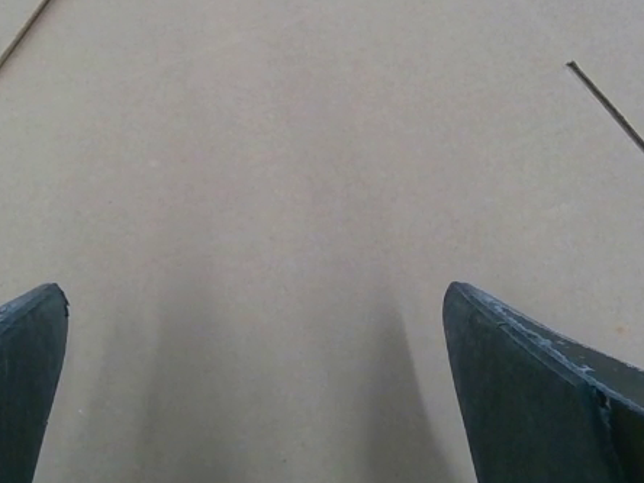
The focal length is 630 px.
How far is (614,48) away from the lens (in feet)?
0.805

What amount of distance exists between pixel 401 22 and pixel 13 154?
6.04 inches

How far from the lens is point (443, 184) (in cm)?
21.3

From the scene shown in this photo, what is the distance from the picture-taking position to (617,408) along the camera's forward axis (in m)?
0.083

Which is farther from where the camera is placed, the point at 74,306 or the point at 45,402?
the point at 74,306

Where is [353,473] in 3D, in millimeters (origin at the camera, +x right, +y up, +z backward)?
(8, -61, -168)

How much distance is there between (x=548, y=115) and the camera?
23.0cm

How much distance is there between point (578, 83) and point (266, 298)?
5.66 inches

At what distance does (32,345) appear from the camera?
121mm

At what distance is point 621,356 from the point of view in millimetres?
191

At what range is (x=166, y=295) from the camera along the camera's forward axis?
7.30 inches

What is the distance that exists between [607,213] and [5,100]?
0.210 meters

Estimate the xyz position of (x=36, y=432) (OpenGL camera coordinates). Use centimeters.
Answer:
(-5.8, -3.9, -12.5)

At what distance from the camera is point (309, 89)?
22.8cm

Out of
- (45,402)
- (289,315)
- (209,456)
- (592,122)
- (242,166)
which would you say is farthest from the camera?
(592,122)

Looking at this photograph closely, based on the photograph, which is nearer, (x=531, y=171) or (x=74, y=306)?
(x=74, y=306)

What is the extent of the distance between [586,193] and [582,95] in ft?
0.142

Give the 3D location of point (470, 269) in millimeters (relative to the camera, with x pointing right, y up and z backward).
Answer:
(46, -8, -199)

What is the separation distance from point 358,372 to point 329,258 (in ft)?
0.118

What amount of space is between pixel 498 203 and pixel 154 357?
0.394ft

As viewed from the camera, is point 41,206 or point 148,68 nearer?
point 41,206

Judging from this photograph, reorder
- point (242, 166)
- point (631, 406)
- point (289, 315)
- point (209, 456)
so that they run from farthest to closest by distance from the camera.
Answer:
point (242, 166), point (289, 315), point (209, 456), point (631, 406)

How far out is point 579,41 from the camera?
0.247 meters
